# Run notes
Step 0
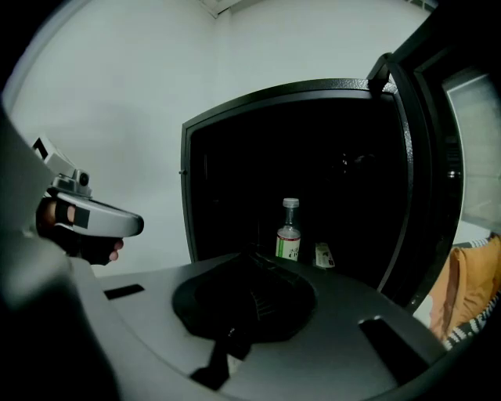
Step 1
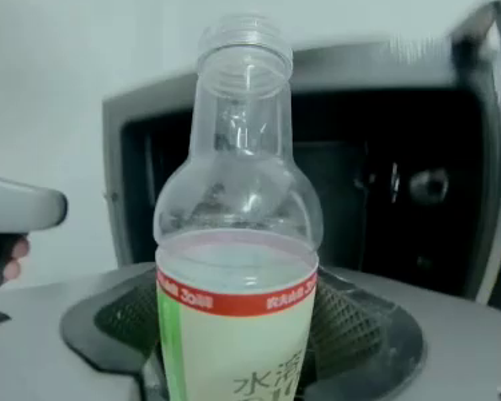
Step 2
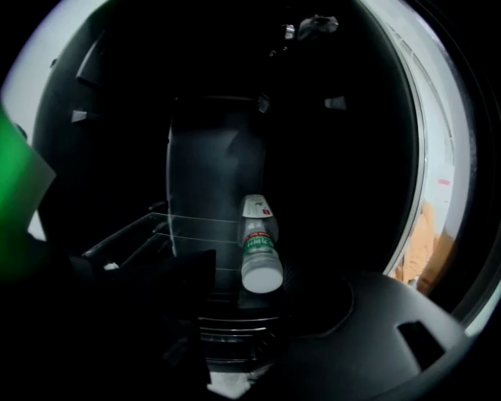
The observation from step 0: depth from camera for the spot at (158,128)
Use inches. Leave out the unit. 16.7
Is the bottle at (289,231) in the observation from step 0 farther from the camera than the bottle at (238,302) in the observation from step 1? yes
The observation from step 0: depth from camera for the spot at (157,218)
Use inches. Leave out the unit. 17.9
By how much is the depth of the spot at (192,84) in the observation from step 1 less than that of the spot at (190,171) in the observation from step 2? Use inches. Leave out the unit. 6.3
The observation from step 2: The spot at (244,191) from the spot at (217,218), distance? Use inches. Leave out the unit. 4.3
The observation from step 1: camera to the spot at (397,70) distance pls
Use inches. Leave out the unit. 3.8
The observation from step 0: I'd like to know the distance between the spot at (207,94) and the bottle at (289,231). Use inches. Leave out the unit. 32.2
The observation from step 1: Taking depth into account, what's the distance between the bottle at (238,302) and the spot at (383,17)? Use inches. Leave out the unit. 23.9
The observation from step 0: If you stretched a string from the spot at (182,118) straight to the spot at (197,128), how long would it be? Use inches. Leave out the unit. 19.7
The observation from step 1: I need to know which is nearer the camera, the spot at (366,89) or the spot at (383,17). spot at (366,89)
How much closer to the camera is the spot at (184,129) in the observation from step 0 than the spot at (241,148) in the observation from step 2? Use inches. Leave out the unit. 3.4
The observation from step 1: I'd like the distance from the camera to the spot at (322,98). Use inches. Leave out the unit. 4.9
